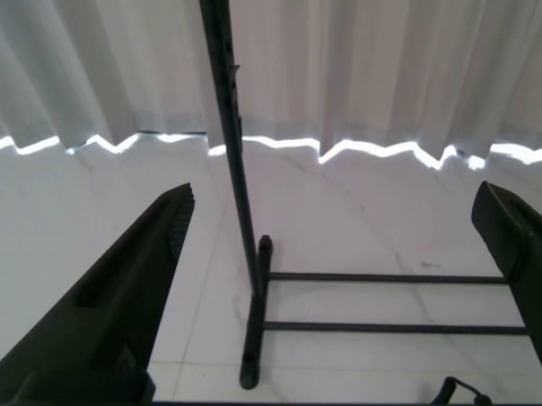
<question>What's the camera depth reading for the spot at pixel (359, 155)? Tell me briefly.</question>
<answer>1.36 meters from the camera.</answer>
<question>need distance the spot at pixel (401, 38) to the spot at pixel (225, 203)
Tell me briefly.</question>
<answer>Straight line: 0.76 meters.</answer>
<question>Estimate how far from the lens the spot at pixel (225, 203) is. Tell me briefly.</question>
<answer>That's 1.20 meters.</answer>
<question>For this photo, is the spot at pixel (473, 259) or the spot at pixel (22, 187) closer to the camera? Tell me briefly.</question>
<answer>It looks like the spot at pixel (473, 259) is nearer.</answer>
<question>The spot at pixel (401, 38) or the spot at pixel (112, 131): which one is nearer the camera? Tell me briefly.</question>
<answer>I'd say the spot at pixel (401, 38).</answer>
